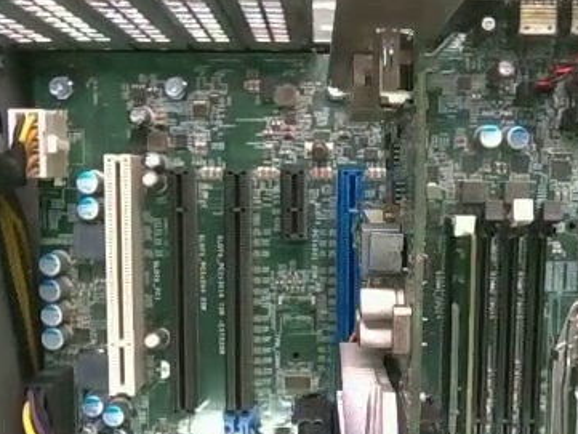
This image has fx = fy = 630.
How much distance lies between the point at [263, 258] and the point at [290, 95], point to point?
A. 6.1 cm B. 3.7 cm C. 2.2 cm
A.
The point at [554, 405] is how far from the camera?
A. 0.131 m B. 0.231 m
B.
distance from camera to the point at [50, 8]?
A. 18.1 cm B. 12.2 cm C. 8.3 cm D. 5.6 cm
A.
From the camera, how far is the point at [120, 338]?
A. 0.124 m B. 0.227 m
B.
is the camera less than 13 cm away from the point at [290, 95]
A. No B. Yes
A.
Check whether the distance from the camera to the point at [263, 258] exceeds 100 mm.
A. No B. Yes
B.
